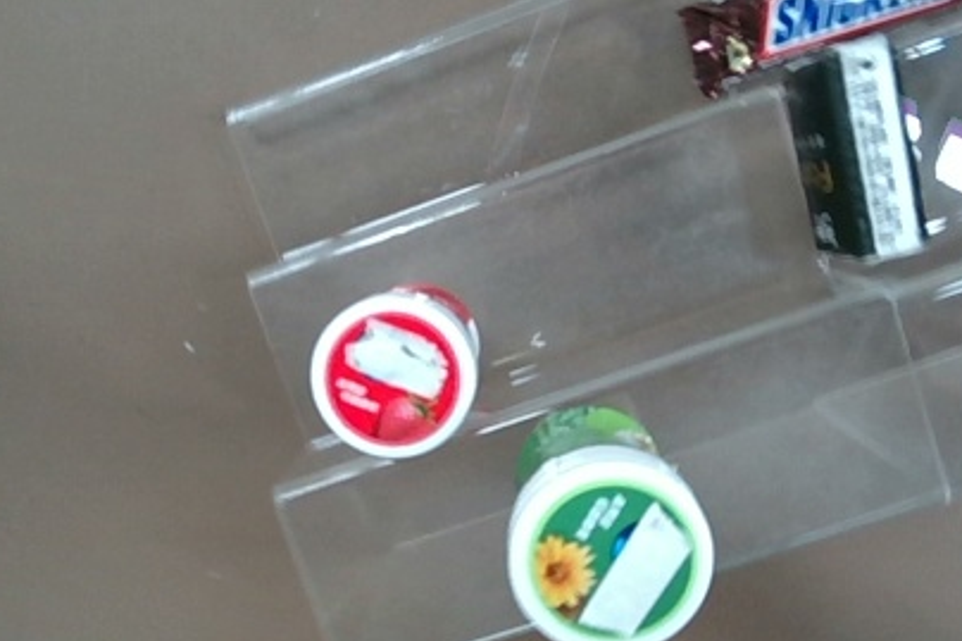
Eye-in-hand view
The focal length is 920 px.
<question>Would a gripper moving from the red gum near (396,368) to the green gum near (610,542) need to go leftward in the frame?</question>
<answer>no</answer>
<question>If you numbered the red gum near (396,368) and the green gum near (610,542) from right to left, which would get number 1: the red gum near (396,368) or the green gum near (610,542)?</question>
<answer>the green gum</answer>
